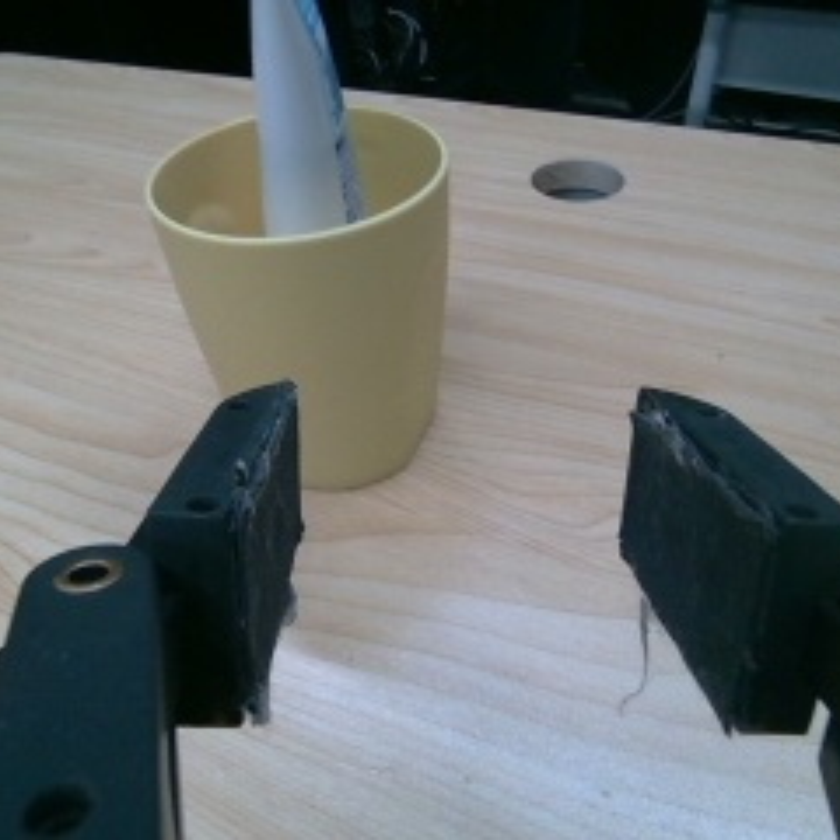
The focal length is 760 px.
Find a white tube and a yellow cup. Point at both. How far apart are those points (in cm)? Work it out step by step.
White tube: pixel (313, 190), depth ≈ 20.3 cm
Yellow cup: pixel (316, 306), depth ≈ 19.9 cm
Difference in the image plane ≈ 3.2 cm
Depth difference = 20.3 - 19.9 = 0.4 cm
Total distance = √(difference in the image plane² + depth difference²) = √(3.2² + 0.4²) = 3.2 cm
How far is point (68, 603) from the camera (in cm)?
6.4
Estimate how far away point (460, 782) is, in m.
0.19
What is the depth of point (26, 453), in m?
0.28
